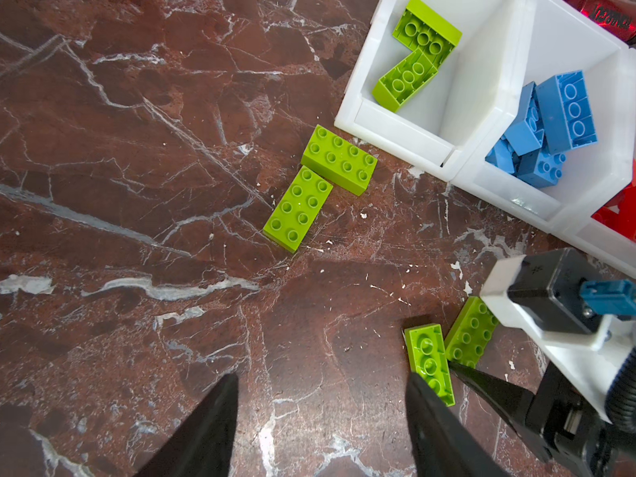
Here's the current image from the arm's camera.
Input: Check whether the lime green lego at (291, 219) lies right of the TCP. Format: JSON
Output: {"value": false}
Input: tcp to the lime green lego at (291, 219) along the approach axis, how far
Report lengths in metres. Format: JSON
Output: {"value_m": 0.143}
